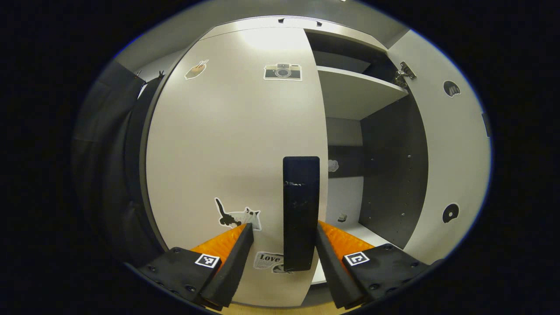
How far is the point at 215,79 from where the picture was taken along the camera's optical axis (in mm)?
145

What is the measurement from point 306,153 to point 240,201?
89mm

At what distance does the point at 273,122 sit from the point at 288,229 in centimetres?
12.0

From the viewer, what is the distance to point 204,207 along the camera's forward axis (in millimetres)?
137

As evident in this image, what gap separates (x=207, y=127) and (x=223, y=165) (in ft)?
0.177

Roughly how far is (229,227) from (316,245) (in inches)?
3.83

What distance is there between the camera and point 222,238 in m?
0.103

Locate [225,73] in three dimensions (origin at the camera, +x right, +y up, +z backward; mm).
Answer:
(-74, 132, -145)

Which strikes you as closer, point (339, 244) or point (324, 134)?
point (339, 244)

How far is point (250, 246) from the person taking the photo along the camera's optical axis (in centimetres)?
13.3

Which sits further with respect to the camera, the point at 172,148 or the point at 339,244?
the point at 172,148

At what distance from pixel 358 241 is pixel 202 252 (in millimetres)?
131

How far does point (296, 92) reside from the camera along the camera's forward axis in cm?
14.3

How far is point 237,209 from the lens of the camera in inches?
5.35

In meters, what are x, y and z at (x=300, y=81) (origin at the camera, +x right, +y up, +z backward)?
(0.025, 0.106, -0.144)

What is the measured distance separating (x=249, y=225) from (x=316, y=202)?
0.077m

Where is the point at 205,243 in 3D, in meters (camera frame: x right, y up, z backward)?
(-0.069, -0.088, -0.093)

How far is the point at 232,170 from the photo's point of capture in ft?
0.451

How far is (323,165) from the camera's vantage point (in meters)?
0.137

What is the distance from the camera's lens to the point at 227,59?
0.148 meters
